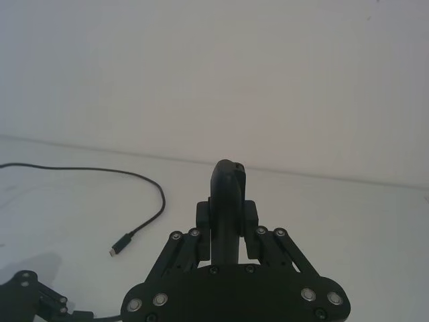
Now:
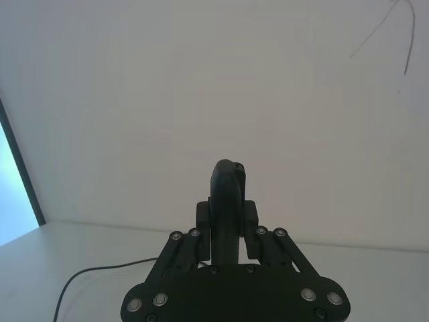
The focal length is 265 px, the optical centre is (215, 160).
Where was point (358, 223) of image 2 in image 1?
[307, 151]
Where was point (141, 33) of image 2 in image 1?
out of view
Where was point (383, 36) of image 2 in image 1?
out of view
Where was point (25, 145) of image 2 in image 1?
out of view
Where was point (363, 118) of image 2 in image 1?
[333, 42]
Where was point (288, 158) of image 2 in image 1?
[252, 78]
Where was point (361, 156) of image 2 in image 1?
[323, 83]
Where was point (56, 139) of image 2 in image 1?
out of view
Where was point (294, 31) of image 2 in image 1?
out of view
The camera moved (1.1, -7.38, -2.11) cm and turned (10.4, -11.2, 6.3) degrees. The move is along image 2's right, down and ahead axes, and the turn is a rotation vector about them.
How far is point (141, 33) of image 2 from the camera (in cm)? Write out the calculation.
Same point in image 1: out of view, so can't triangulate
Depth by eye ≈ 53.5 cm
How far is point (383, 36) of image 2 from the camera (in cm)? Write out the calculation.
Same point in image 1: out of view, so can't triangulate
Depth by eye ≈ 40.6 cm
